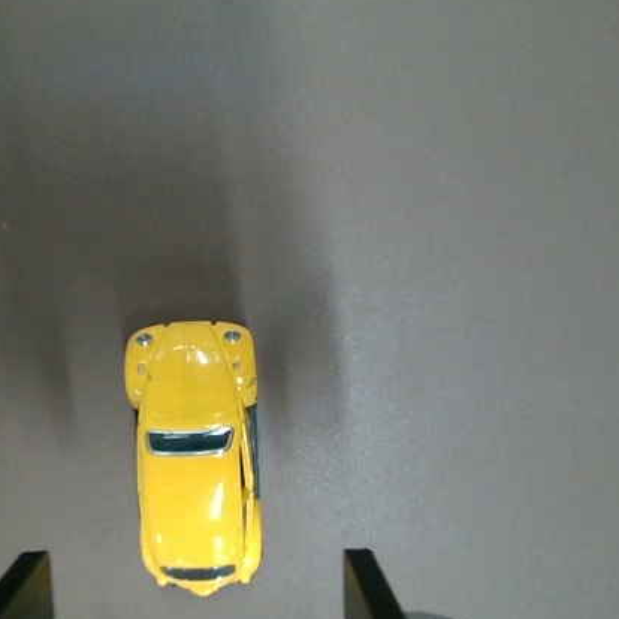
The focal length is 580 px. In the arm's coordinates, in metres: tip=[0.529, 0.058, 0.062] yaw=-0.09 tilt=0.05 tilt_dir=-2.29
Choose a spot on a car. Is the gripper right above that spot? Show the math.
Car: at (195, 474)
Spot straight below the gripper: (204, 528)
Error right in the image ≈ -0.003 m
Error up in the image ≈ 0.019 m
Image right, in the arm's axes = (cos(yaw), sin(yaw)) = (cos(-0.09), sin(-0.09)) = (0.996, -0.090)
Image up, in the arm's axes = (-sin(yaw), cos(yaw)) = (0.090, 0.996)
Move = error right · image right + error up · image up = -0.003 · (0.996, -0.090) + 0.019 · (0.090, 0.996) = (-0.001, 0.019) m
New position = tip + move = (0.529, 0.058) + (-0.001, 0.019) = (0.528, 0.077) m
Length of the move = √((-0.001)² + 0.019²) = 0.019 m
Lined up (within 0.02 m)? 0.019 < 0.02, so yes
